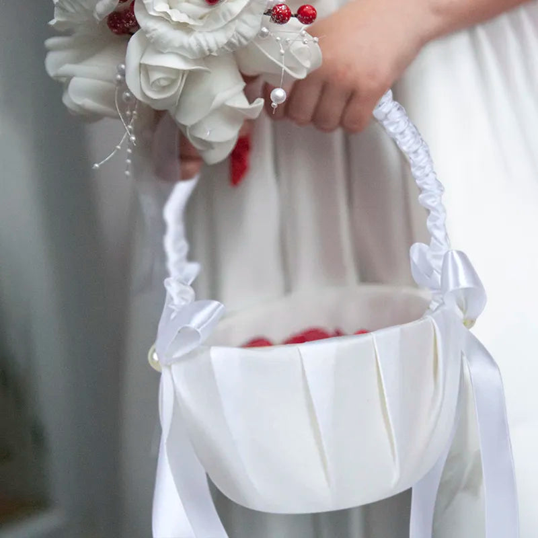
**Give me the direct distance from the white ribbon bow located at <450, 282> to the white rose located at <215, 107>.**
151 mm

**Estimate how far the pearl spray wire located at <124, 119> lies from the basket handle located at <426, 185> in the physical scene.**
173 mm

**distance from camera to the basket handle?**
473 mm

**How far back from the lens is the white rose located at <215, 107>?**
436 mm

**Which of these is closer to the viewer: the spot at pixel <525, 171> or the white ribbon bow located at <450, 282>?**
the white ribbon bow located at <450, 282>

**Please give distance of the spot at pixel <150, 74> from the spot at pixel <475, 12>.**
214 mm

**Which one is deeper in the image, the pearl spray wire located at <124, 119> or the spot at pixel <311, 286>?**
the spot at pixel <311, 286>

